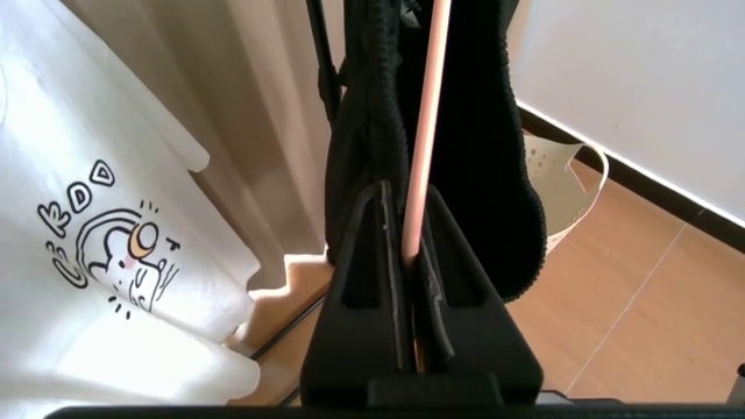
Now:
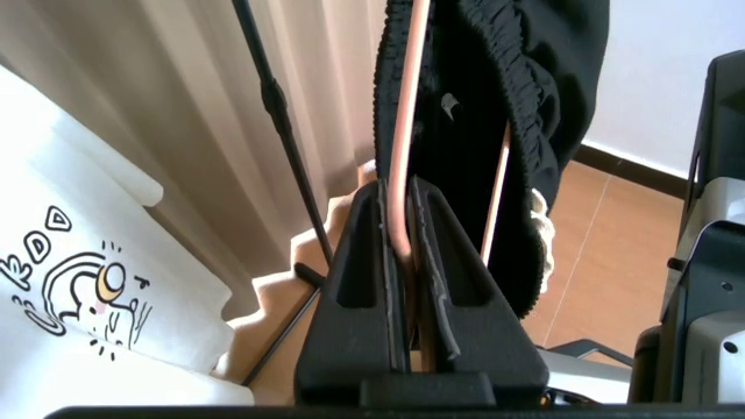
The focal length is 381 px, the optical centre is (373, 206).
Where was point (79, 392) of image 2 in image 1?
[90, 344]
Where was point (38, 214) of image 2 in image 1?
[85, 166]
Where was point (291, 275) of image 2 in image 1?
[323, 258]
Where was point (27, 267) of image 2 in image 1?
[66, 215]
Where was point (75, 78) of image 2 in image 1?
[147, 36]
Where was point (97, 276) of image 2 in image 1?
[131, 233]
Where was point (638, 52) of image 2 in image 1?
out of view
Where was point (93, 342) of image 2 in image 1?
[112, 299]
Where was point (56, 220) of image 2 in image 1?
[100, 174]
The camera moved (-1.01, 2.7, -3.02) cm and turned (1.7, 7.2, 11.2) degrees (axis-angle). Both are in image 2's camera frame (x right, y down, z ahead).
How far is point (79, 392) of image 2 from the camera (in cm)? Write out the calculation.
Same point in image 1: (90, 344)
Lens distortion: too large to triangulate
Depth by eye ≈ 37.8 cm
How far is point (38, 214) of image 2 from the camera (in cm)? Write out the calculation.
Same point in image 1: (85, 166)
Lens distortion: too large to triangulate
Depth by eye ≈ 40.5 cm
